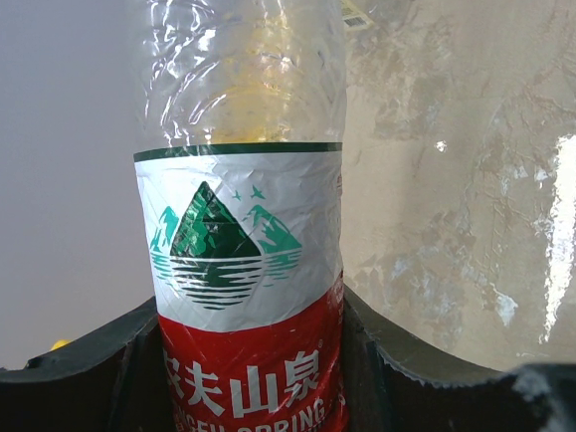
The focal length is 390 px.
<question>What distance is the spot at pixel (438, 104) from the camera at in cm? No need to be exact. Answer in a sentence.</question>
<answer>That's 40 centimeters.</answer>
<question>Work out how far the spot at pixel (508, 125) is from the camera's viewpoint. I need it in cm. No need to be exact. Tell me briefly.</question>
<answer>About 35 centimeters.</answer>
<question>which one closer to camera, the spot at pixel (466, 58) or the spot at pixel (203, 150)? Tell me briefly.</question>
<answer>The spot at pixel (203, 150), I think.</answer>
